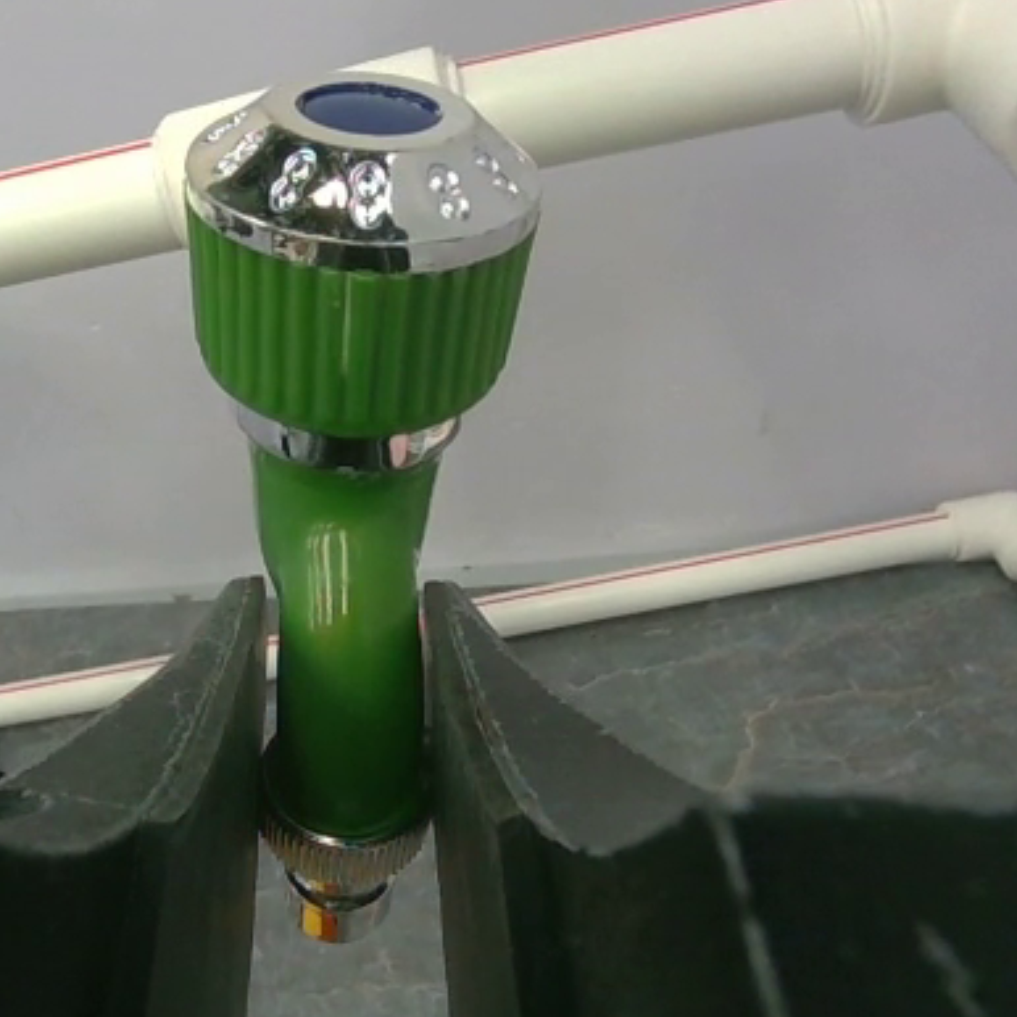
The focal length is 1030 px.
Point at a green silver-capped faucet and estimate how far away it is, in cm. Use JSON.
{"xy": [359, 209], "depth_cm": 9.4}
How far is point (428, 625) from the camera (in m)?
0.133
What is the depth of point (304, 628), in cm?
12.0
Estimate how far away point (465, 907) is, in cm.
9.3
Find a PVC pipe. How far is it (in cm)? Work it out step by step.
Pixel: (775, 59)
Edge pixels: (655, 22), (679, 138)
Size in pixels = sqrt((679 - 655)^2 + (138 - 22)^2) = 118 px
Physical size: about 2.4 cm
Depth = focal length * physical size / size in pixels = 1030 * 2.4 / 118 = 20.9 cm
